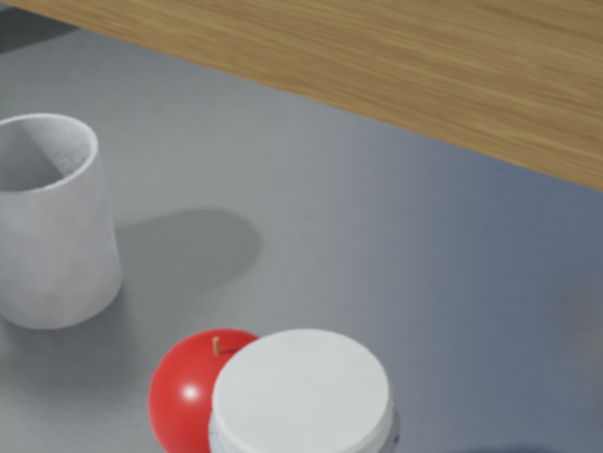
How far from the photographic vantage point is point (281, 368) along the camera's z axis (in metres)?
0.443

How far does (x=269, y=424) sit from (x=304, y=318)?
210mm

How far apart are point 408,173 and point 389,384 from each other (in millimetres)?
314

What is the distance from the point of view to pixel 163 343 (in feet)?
2.028

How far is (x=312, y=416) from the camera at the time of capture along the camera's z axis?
423 mm

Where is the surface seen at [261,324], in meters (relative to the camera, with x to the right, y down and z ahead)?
(-0.023, 0.056, 0.627)

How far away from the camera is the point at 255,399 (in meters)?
0.431

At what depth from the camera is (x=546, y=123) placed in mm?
2044

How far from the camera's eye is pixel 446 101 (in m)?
2.112

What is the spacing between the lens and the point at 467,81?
7.108 feet

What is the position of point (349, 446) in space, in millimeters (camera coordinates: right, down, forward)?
(18, 83, 412)

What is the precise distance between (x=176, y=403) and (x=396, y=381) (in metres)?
0.136

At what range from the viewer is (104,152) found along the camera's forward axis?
2.505 ft
